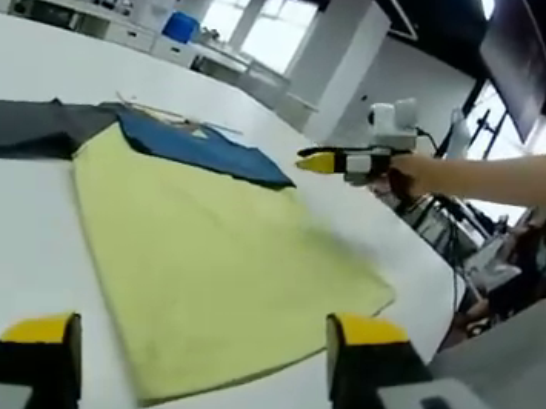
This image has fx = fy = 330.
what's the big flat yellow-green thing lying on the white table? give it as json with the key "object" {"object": "piece of fabric"}
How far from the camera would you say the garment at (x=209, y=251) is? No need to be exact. 284 mm
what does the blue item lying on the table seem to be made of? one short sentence it looks like it's made of fabric.
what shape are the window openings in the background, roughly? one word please rectangular
